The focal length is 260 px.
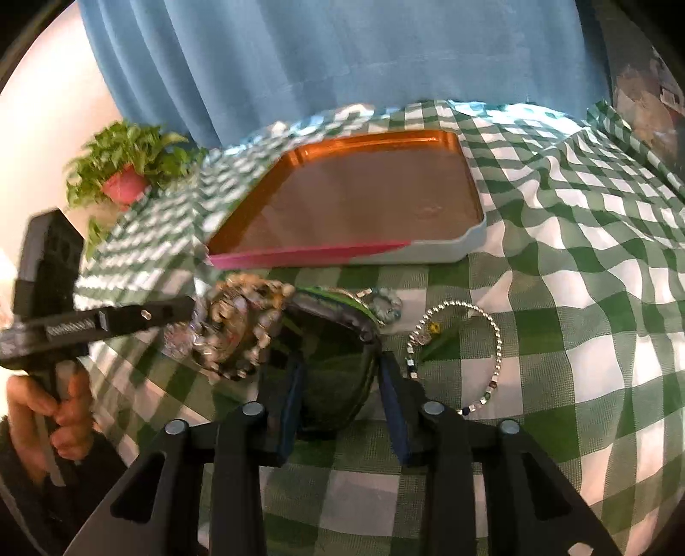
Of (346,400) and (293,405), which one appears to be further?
(346,400)

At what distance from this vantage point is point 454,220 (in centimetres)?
18.6

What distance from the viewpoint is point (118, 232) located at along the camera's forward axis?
19.51 inches

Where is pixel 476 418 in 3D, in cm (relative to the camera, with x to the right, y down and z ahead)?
(6.1, 5.8, 9.8)

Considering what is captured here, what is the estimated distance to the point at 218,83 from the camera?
437 millimetres

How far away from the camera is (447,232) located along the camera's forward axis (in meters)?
0.180

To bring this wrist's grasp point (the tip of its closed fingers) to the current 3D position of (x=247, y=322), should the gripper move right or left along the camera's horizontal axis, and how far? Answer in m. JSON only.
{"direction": "left", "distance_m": 0.061}

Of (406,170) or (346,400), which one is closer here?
(346,400)

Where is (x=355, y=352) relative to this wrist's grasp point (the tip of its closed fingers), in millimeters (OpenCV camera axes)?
(6, -5, 2)

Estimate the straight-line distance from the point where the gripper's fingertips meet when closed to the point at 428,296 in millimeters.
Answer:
62

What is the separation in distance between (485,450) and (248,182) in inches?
15.73

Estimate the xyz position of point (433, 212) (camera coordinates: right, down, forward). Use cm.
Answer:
(7.5, -6.4, 20.0)

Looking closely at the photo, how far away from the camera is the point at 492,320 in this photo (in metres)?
0.122

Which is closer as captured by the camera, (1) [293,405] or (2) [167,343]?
(1) [293,405]

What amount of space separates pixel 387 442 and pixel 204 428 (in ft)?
0.257

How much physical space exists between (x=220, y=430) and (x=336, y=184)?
10.64 inches

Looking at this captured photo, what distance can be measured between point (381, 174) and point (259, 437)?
27.4 centimetres

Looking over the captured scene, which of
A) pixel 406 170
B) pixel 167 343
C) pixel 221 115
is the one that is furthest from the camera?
pixel 221 115

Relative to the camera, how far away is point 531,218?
0.159 m

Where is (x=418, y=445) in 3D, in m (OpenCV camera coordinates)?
(0.023, 0.045, 0.065)

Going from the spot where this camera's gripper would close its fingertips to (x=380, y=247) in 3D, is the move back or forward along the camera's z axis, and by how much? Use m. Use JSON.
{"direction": "forward", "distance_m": 0.032}

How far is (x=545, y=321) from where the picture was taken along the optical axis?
0.109 m

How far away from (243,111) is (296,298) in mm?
643

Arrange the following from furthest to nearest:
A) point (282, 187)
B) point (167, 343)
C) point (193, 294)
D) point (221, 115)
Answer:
point (221, 115), point (282, 187), point (193, 294), point (167, 343)

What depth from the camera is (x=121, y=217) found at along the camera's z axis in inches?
19.81

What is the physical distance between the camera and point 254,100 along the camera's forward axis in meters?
0.505

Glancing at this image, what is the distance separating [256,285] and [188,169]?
610mm
